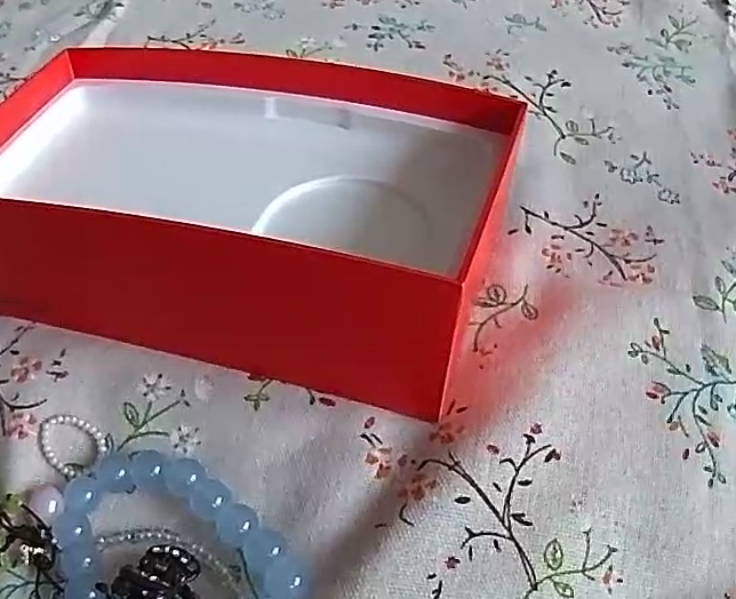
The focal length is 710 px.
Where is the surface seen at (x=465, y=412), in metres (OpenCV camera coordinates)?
(0.028, 0.033, 0.202)

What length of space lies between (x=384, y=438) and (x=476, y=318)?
0.185ft

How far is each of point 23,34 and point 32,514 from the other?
1.009 ft

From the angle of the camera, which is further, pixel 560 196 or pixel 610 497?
pixel 560 196

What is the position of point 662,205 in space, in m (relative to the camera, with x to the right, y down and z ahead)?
(0.117, -0.044, 0.269)

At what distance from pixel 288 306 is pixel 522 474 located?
0.257 ft

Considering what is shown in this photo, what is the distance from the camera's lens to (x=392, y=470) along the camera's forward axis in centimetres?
19.2

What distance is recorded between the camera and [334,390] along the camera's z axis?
207 millimetres

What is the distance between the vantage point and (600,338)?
218 millimetres

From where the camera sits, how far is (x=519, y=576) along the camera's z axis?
168 millimetres

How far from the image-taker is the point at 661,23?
0.359 meters

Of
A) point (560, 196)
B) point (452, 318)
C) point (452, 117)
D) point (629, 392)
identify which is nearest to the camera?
point (452, 318)

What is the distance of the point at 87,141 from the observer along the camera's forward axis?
234mm

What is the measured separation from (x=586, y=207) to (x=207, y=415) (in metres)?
0.163

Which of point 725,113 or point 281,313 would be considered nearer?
point 281,313

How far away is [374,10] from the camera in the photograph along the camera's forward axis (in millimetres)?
357

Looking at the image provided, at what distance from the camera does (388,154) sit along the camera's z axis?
223mm

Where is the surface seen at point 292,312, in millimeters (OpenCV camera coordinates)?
(-20, 3, 188)

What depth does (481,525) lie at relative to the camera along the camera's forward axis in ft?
0.581

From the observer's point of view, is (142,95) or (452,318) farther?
(142,95)

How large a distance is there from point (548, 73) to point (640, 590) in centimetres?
24.0

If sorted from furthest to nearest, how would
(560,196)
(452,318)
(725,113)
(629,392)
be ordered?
(725,113) → (560,196) → (629,392) → (452,318)

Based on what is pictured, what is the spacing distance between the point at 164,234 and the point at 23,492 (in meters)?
0.089
